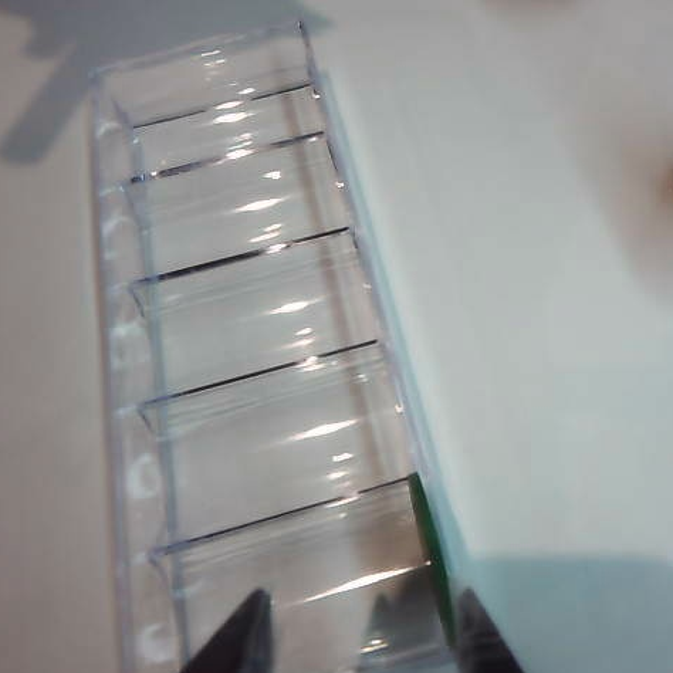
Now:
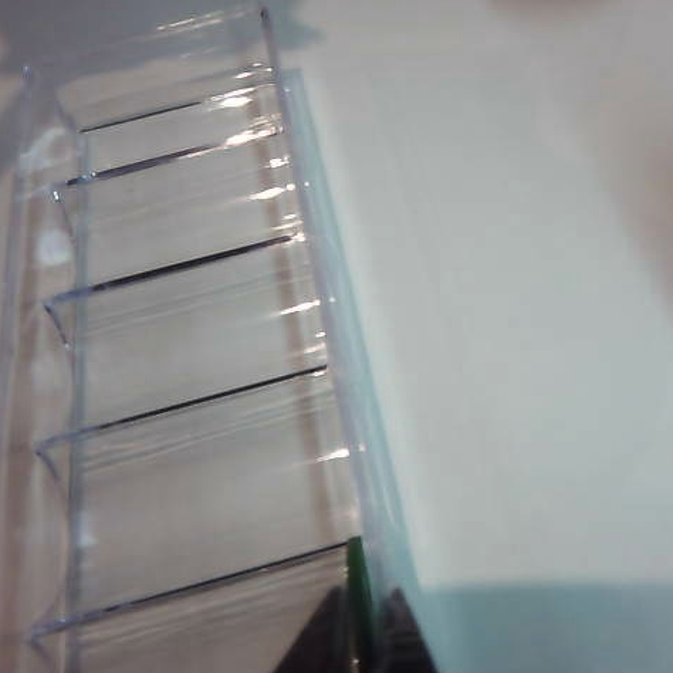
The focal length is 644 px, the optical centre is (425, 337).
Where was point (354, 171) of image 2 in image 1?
[382, 169]
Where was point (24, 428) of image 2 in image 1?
[117, 393]
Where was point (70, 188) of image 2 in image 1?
[133, 185]
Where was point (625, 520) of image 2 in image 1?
[614, 460]
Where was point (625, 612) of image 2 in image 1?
[614, 530]
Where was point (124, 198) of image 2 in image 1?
[180, 192]
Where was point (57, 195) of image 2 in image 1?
[120, 189]
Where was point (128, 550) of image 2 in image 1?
[217, 490]
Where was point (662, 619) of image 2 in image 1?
[642, 534]
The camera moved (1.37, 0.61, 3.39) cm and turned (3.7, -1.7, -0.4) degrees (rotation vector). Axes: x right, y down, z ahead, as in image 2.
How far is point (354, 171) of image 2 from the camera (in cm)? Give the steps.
Match in image 1: (382, 169)
Lens distortion: small
With the camera's turn undone = (382, 169) rotated by (-3.7, 1.7, 0.4) degrees = (403, 213)
Shift in x = 403 - 354 = 49 px
Pixels from centre = 403 - 425 = -22 px
Depth = (focal length × move right - pixels from centre × move ahead) / shift = (644 × 1.37 - (-22) × 3.39) / 49 = (882.28 - (-74.58)) / 49 = 956.86 / 49 = 19.5 cm
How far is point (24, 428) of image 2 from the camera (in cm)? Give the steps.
Match in image 1: (117, 393)
Lens distortion: small
With the camera's turn undone = (117, 393) rotated by (-3.7, 1.7, 0.4) degrees = (137, 432)
Shift in x = 137 - 24 = 113 px
Pixels from centre = 137 - 425 = -288 px
Depth = (focal length × move right - pixels from centre × move ahead) / shift = (644 × 1.37 - (-288) × 3.39) / 113 = (882.28 - (-976.32)) / 113 = 1858.6 / 113 = 16.4 cm
